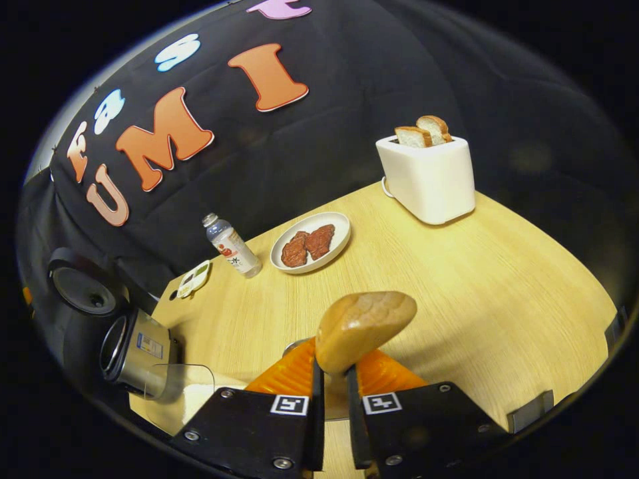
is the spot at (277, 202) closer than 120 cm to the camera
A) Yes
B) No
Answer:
A)
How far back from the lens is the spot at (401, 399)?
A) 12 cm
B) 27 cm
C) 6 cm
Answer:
C)
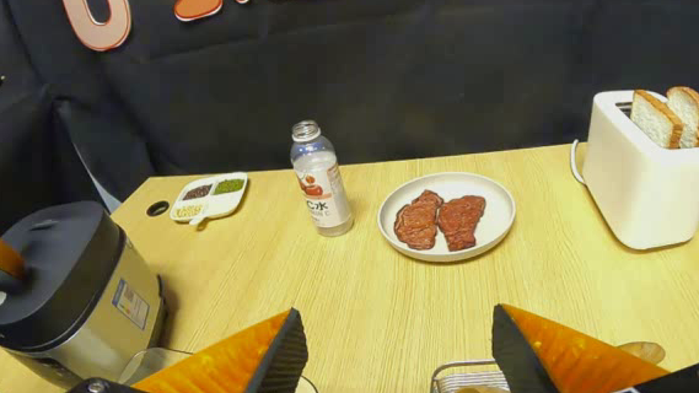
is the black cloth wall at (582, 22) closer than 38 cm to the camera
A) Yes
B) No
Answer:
B)
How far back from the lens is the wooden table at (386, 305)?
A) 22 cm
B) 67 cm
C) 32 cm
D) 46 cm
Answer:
D)
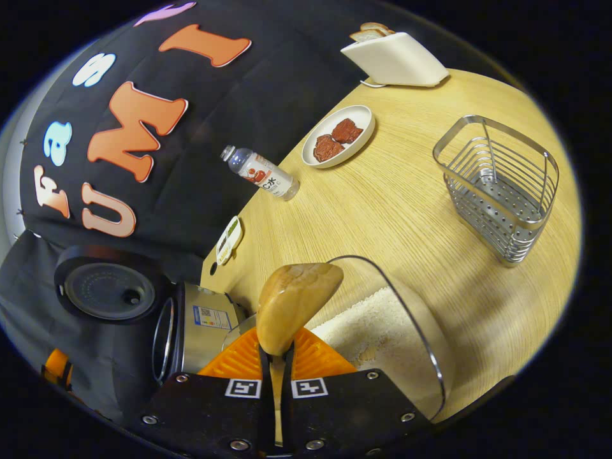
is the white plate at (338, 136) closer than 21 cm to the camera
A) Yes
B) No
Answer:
B)
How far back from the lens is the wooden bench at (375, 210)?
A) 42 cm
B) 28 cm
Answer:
B)
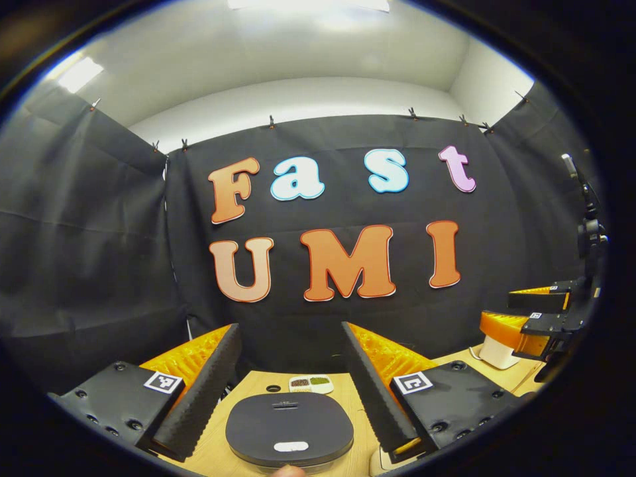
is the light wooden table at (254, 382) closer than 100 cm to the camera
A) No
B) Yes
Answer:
B)
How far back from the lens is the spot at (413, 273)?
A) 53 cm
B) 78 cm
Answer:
B)
